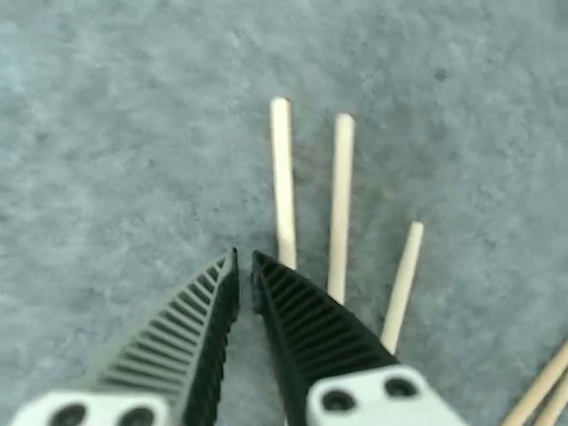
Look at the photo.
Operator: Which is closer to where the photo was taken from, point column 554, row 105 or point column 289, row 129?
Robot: Point column 289, row 129.
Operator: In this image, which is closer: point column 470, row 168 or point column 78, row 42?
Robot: Point column 78, row 42.
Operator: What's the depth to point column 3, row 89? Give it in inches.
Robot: Around 4.5 inches.
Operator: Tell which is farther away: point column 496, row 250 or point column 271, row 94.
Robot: Point column 496, row 250.
